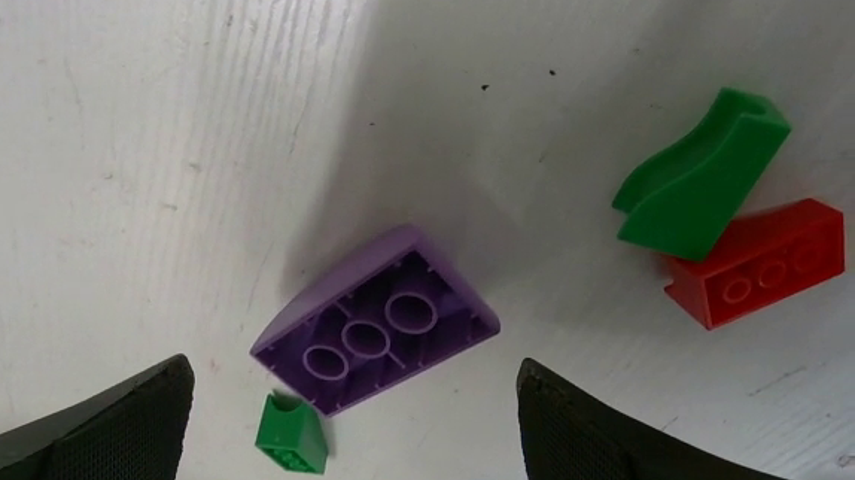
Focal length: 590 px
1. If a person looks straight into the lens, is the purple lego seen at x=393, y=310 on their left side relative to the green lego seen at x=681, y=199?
no
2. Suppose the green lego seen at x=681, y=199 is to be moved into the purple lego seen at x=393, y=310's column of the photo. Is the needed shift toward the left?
yes
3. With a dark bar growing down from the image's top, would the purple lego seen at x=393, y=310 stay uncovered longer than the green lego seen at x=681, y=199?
yes
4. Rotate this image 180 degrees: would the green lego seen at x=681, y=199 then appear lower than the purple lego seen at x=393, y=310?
yes
